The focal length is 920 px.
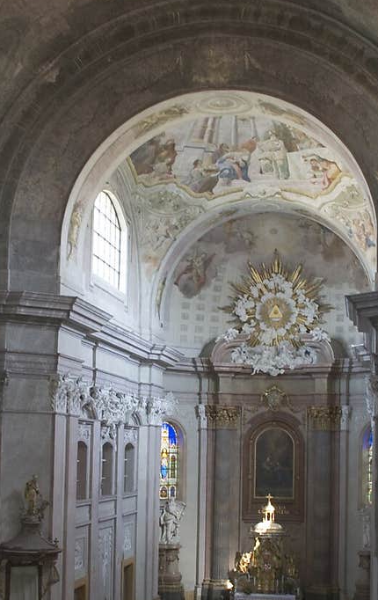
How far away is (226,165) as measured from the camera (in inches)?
1045

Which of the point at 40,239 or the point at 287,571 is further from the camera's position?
the point at 287,571

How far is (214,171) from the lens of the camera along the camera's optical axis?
26.8 m

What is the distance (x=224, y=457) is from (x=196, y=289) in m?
5.93

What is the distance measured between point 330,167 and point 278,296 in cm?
643

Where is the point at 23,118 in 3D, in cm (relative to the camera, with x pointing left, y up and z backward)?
(348, 379, -1968)

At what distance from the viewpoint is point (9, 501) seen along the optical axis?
1852cm

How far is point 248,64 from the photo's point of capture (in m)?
19.9

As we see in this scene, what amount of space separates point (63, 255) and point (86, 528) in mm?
6798

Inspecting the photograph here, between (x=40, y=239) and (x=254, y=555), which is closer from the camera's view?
(x=40, y=239)

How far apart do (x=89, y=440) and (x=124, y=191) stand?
25.4ft

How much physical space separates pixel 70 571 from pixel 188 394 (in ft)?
40.8

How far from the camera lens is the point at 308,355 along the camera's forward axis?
30989 millimetres

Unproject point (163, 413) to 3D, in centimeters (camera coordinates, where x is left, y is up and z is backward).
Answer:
(84, -379, -3052)

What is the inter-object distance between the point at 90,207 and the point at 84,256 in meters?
1.24

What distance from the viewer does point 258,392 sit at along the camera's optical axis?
31798mm

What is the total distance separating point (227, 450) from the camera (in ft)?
104

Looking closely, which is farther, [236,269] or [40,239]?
[236,269]

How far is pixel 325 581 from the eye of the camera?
29.8 meters

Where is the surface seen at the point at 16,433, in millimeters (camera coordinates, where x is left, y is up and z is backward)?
(3584, -2765, -18874)

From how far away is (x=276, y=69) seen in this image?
1971cm
